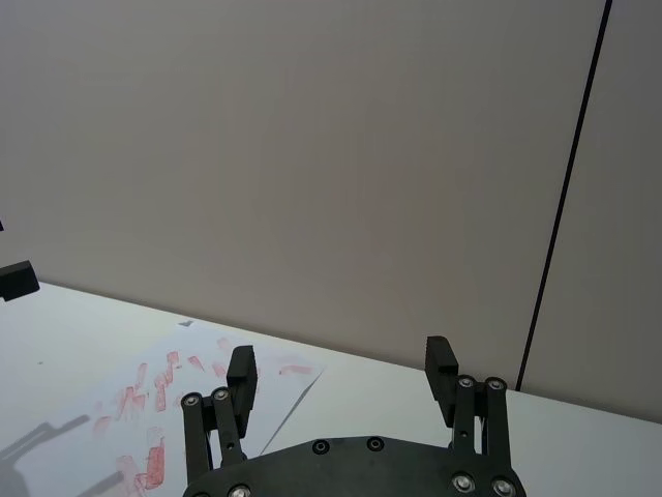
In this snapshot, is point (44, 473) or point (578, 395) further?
point (578, 395)

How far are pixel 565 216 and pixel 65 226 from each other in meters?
0.617

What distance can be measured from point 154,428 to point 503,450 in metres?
0.352

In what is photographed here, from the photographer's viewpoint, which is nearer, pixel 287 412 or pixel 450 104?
pixel 450 104

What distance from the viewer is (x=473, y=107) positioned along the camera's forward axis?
0.343m

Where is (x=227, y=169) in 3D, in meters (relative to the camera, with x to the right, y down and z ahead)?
(-0.112, -0.088, 0.448)

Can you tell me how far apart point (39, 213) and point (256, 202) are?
35.6cm

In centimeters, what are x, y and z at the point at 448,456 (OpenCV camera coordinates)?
(2.8, 4.9, 9.6)

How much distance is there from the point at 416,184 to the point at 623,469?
0.306 meters

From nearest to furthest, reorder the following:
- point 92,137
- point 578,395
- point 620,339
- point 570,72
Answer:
point 570,72 → point 620,339 → point 578,395 → point 92,137

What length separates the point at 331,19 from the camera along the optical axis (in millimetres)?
353

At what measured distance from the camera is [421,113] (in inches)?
14.10

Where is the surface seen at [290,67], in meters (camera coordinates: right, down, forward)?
(-0.037, -0.170, 0.381)

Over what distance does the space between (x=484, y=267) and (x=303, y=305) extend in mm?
210

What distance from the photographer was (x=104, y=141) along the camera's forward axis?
0.489 meters

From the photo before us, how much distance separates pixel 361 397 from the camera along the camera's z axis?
1.382 feet

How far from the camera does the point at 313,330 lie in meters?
0.497

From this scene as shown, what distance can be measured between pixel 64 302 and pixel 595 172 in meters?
0.654

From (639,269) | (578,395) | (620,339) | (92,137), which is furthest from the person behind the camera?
(92,137)

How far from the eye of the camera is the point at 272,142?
0.417 metres

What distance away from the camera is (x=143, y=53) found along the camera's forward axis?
426 mm

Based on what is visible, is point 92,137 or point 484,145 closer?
point 484,145

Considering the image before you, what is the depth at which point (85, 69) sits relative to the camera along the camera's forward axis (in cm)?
45.8
